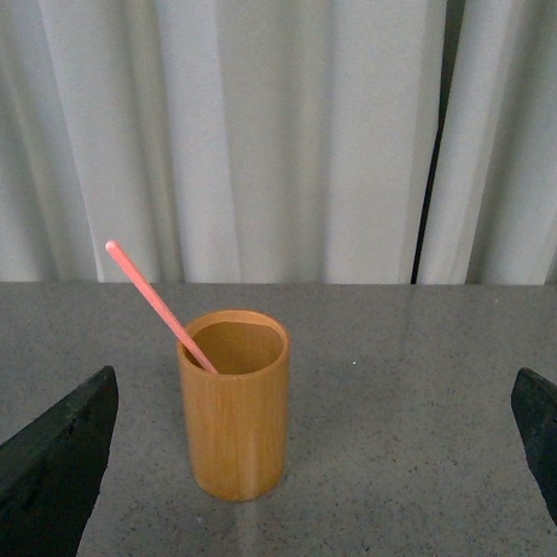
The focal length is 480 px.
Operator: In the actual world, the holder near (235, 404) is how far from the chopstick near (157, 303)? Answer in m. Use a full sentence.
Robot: The estimated distance from the chopstick near (157, 303) to the holder near (235, 404) is 0.085 m.
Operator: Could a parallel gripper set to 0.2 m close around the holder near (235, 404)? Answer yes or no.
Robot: Yes
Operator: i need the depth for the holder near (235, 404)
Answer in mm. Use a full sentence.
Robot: In this image, the depth of the holder near (235, 404) is roughly 321 mm.
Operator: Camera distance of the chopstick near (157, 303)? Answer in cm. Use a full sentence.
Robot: Measured from the camera, the chopstick near (157, 303) is 32.1 cm away.
